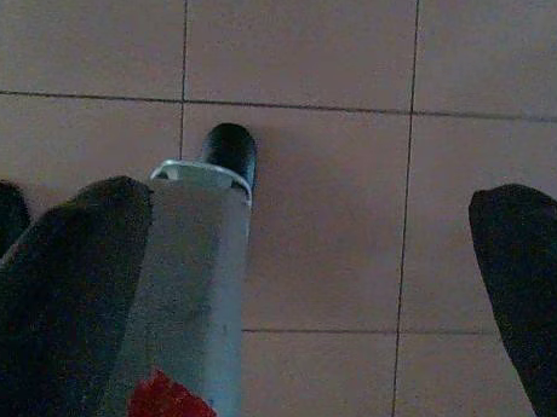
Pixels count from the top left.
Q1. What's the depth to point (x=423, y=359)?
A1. 699 mm

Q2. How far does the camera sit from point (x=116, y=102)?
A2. 611 mm

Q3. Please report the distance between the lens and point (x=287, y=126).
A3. 631 mm

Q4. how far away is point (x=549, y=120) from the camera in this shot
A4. 653 mm

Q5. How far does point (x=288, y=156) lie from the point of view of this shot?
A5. 639 mm

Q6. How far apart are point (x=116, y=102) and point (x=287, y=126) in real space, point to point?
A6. 220 mm

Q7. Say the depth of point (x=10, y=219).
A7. 616 mm

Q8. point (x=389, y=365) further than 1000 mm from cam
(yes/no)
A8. No

